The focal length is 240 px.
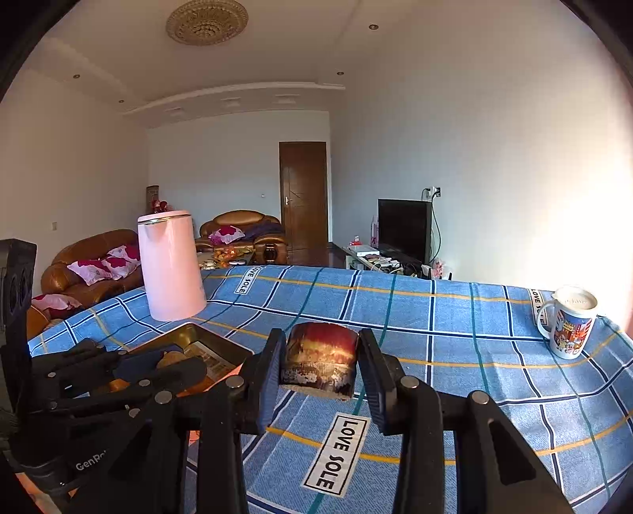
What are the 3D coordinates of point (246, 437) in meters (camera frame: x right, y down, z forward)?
(-0.072, 0.161, 0.191)

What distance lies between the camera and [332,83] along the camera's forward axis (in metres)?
2.875

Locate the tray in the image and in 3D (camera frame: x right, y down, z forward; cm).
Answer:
(213,340), at (-14.7, 9.5, 30.8)

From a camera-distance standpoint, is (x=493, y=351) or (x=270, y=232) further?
(x=270, y=232)

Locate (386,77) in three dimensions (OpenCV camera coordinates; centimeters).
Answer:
(69.0, -201.1, 184.1)

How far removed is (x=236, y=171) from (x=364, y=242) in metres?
2.600

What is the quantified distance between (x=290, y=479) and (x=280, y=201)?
4.397 meters

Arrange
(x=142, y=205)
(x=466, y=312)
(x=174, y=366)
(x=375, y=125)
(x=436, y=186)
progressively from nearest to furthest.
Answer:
1. (x=174, y=366)
2. (x=466, y=312)
3. (x=436, y=186)
4. (x=375, y=125)
5. (x=142, y=205)

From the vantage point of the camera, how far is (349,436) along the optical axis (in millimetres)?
194

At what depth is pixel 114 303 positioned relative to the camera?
0.402 m

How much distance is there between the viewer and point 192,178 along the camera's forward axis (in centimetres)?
370.4

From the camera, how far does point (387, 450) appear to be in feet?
0.563

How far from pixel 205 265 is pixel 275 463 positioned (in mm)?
2116

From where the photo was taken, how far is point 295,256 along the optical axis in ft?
13.648

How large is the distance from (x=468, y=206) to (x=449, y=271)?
441mm

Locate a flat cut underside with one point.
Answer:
(320,393)

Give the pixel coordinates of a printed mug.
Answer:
[569,322]

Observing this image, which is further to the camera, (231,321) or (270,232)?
(270,232)

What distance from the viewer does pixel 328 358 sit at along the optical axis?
3.65 inches

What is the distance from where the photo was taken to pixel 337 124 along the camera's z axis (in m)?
3.600
